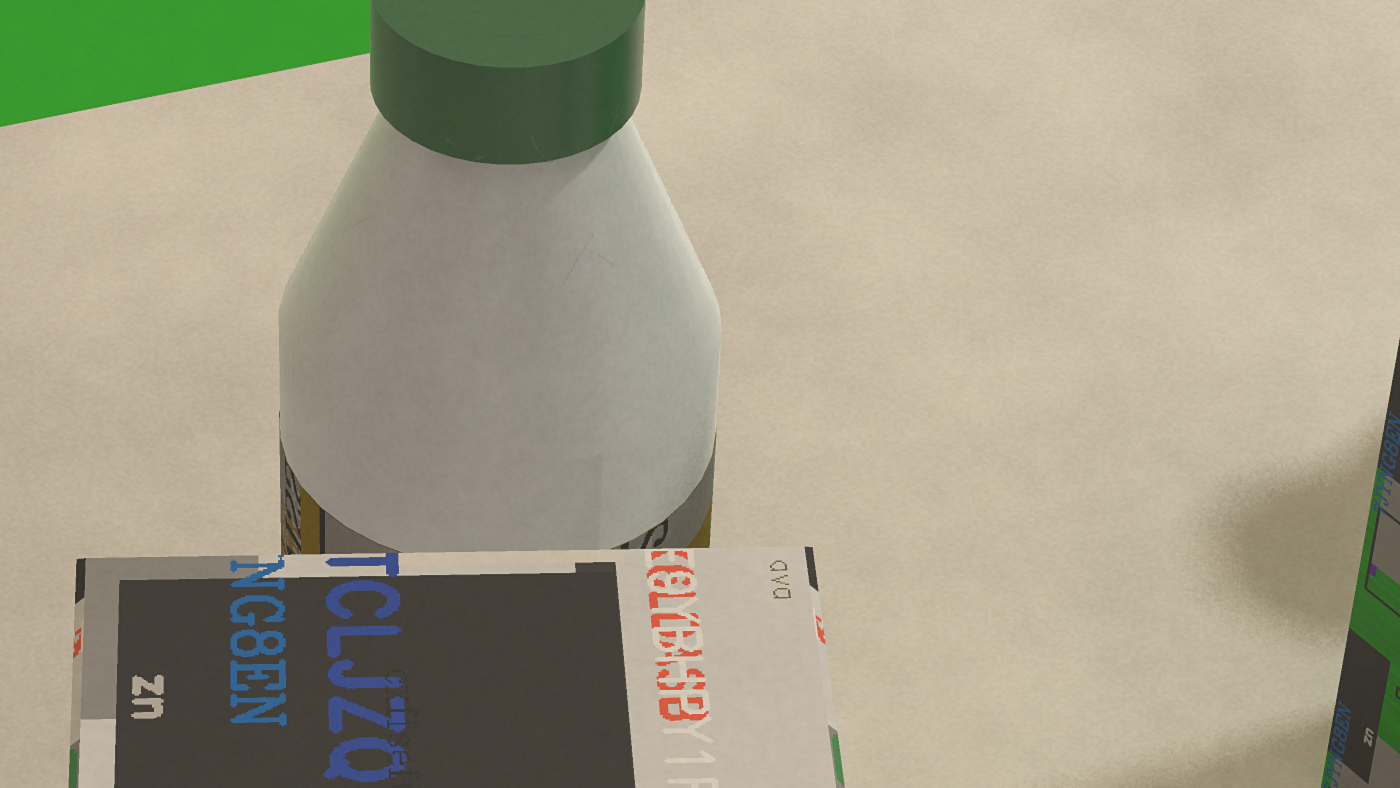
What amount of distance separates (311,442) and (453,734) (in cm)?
17.9

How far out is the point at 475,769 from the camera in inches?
14.97

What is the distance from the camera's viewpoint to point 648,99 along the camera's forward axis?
0.78 m

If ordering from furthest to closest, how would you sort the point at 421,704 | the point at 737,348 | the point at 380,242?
the point at 737,348 > the point at 380,242 > the point at 421,704

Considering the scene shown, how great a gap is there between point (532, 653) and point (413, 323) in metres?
0.16

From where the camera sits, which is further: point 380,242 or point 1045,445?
point 1045,445

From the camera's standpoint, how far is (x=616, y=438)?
0.55 metres

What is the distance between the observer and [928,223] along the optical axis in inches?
29.84

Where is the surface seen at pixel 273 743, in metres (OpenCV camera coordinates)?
(-0.033, 0.027, 0.381)

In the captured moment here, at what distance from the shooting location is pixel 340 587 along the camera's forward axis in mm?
395

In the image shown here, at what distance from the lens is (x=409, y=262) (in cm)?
54.3

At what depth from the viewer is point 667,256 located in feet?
1.82

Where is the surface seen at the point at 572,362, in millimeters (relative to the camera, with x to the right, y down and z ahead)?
(-14, -3, 545)

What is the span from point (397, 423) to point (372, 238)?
0.02 m

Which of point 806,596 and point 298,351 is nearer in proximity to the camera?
point 806,596

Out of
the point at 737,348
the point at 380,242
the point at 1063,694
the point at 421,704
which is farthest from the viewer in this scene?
the point at 737,348

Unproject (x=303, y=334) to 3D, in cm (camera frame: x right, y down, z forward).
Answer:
(-4.5, -0.7, 55.6)

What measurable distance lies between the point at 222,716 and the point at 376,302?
16.6cm

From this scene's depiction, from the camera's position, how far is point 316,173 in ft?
2.50

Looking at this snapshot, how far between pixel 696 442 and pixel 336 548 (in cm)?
4.3

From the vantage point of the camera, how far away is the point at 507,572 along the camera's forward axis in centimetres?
39.8

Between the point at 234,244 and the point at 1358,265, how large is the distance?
17.1 cm
